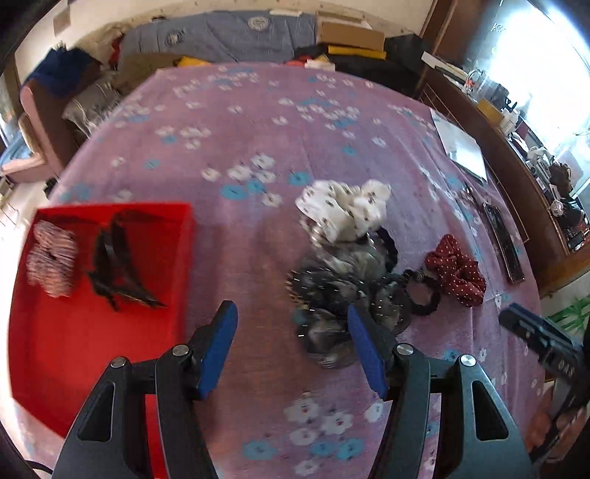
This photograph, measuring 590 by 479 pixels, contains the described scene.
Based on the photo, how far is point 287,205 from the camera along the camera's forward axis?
0.791ft

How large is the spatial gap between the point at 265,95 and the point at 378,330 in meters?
0.422

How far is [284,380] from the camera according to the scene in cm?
16.0

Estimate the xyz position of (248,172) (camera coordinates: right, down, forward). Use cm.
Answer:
(-5.3, -8.7, 25.4)

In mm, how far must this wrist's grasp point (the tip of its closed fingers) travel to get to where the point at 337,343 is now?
46

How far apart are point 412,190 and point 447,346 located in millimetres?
216

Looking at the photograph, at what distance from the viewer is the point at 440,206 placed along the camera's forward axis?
28.6cm

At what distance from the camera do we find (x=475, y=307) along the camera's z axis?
217 mm

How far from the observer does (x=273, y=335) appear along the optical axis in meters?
0.177

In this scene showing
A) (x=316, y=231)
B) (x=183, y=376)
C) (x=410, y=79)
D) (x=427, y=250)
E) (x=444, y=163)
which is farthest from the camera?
(x=410, y=79)

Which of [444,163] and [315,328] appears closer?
[315,328]

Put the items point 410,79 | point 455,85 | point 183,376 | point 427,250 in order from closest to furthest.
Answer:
point 183,376 → point 427,250 → point 455,85 → point 410,79

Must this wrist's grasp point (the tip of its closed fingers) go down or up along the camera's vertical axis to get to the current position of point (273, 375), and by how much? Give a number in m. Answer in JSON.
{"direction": "down", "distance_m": 0.069}

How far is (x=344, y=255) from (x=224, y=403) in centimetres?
15.8

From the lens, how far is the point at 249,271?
199 millimetres

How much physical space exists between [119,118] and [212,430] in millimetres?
489

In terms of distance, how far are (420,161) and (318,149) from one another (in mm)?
192

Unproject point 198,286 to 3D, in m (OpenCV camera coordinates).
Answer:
(-0.083, 0.035, 0.184)

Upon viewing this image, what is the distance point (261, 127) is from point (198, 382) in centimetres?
32.5

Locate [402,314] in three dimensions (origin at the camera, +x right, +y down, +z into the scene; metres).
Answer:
(0.085, 0.053, 0.158)

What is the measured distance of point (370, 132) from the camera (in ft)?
1.128

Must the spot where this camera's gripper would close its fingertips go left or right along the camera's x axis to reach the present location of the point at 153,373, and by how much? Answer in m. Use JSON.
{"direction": "left", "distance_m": 0.053}

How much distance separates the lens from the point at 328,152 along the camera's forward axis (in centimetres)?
29.5

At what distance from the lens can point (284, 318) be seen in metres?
0.185

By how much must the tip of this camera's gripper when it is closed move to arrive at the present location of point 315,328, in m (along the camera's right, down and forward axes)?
(0.015, 0.020, 0.013)

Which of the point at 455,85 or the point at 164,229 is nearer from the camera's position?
the point at 164,229
